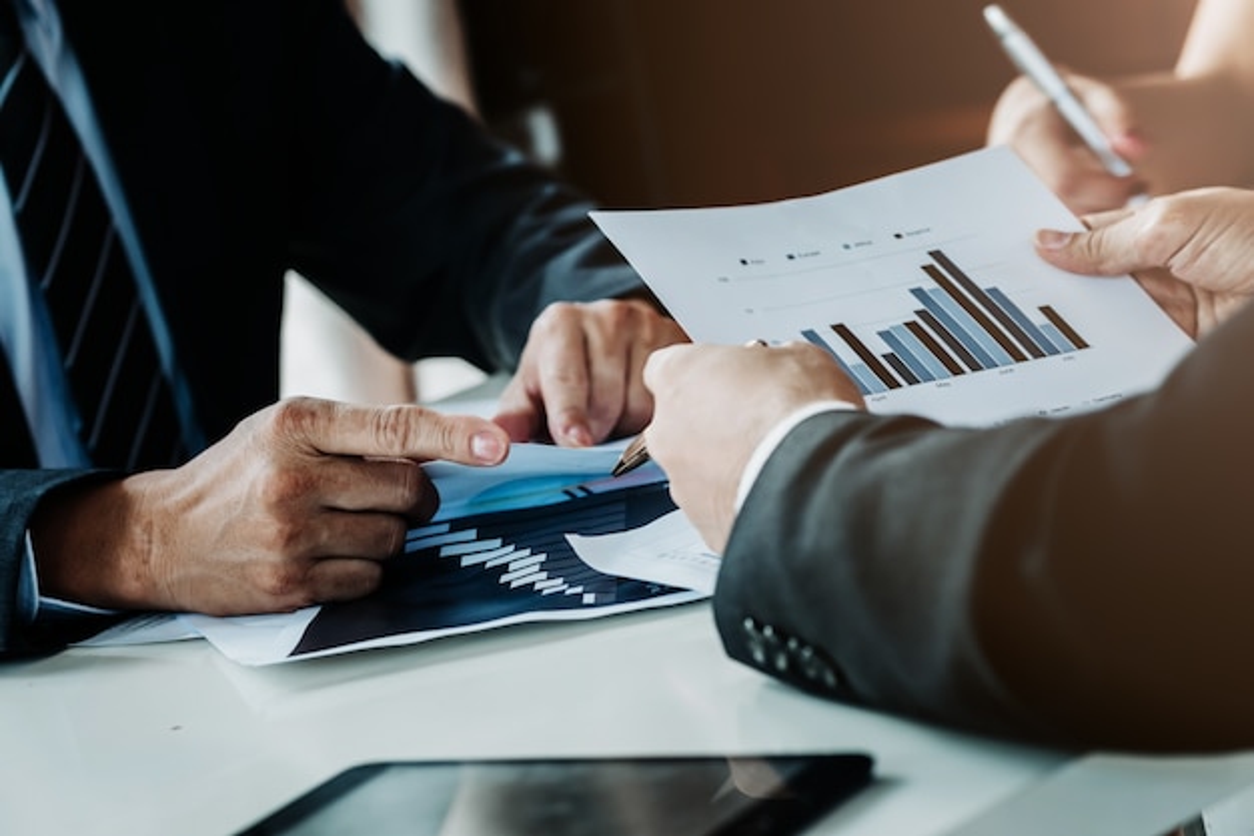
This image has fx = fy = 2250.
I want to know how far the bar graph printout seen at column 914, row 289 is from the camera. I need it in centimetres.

95.1

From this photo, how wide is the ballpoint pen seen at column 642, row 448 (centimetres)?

1.1

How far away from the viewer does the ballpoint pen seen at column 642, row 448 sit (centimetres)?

94.9

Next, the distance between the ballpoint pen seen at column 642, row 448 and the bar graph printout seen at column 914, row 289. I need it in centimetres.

13.3

